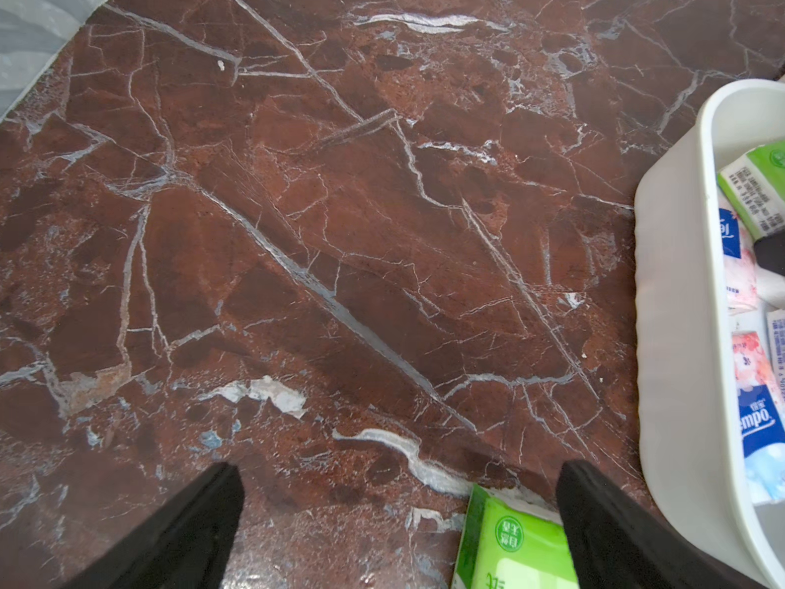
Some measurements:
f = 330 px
<question>quick check: the marble at column 279, row 244 left or right of the tool tip</question>
<answer>left</answer>
<question>How far does the hand have to reach forward to get level with the marble at column 279, row 244 (centimetres)? No need to be exact. Don't use digits.</question>
<answer>thirteen centimetres</answer>
<question>how far left-right is the white storage box at column 686, row 451 relative to the hand
Use centimetres. No need to be exact. Don't use digits.</question>
<answer>right thirteen centimetres</answer>
